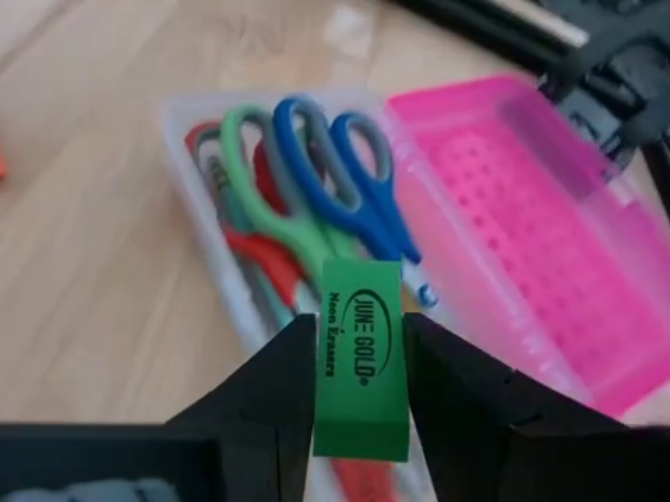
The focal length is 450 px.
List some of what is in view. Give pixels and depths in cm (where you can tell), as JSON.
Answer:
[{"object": "blue-handled scissors", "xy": [339, 161], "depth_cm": 21.7}, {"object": "clear plastic box", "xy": [231, 286]}, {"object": "green rectangular eraser", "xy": [359, 359], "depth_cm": 9.8}]

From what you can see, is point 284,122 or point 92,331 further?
point 284,122

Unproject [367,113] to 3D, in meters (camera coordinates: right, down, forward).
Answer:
(0.018, -0.076, 0.250)

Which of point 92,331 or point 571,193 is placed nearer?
point 92,331

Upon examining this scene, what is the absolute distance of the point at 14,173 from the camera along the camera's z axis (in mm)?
193

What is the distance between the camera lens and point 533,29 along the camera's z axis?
0.469 m

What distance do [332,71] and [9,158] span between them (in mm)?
219

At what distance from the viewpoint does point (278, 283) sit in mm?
195

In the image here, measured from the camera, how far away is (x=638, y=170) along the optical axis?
44.2 cm

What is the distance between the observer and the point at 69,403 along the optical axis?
15.5 centimetres

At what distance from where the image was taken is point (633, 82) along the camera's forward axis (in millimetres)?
473

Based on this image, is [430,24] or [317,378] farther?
[430,24]

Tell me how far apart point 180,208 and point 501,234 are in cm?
19.4

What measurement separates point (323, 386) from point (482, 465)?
0.120ft

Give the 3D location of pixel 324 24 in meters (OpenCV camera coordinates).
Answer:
(-0.009, -0.183, 0.364)

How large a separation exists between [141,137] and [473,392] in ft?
0.718

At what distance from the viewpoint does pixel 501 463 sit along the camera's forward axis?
0.061 metres

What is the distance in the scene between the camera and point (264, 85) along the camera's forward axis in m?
0.294
